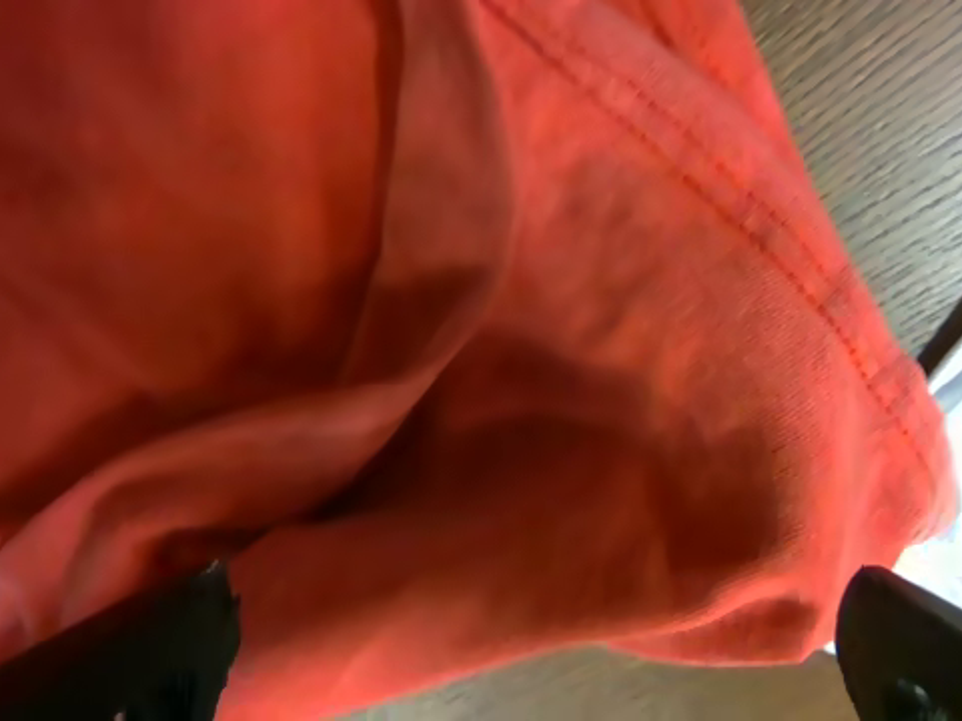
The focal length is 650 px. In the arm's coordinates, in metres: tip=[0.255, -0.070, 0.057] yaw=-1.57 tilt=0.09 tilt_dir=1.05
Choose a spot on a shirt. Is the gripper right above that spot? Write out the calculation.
Shirt: at (704, 461)
Where the gripper would land: (557, 413)
Gap right in the picture ≈ 0.032 m
Gap up in the picture ≈ -0.006 m
Picture right, in the arm's axes = (cos(yaw), sin(yaw)) = (cos(-1.57), sin(-1.57)) = (0.001, -1.000)
Picture up, in the arm's axes = (-sin(yaw), cos(yaw)) = (1.000, 0.001)
Move = gap right × picture right + gap up × picture up = 0.032 × (0.001, -1.000) + (-0.006) × (1.000, 0.001) = (-0.006, -0.032) m
New position = tip + move = (0.255, -0.070) + (-0.006, -0.032) = (0.249, -0.102) m
Length of the move = √((-0.006)² + (-0.032)²) = 0.033 m
Lined up (within 0.02 m)? 0.033 ≥ 0.02, so no
